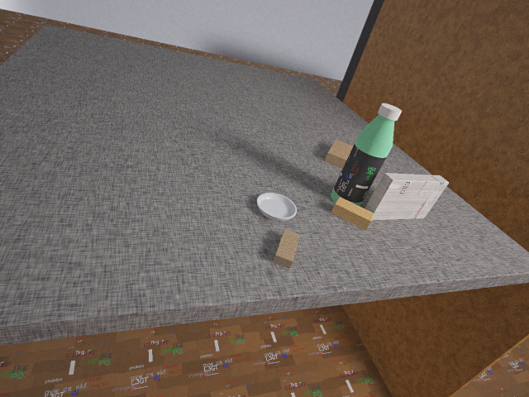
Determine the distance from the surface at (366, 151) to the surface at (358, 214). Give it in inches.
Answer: 3.8 inches.
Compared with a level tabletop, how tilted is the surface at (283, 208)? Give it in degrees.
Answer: 1 degree.
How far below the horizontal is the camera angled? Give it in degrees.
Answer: 33 degrees.
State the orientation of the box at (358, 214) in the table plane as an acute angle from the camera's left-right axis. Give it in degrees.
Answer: 27 degrees.
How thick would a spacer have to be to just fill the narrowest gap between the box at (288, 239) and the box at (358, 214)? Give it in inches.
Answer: 4.2 inches.
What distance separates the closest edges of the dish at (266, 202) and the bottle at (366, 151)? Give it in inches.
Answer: 3.6 inches.
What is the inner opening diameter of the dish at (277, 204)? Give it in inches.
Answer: 2.2 inches.
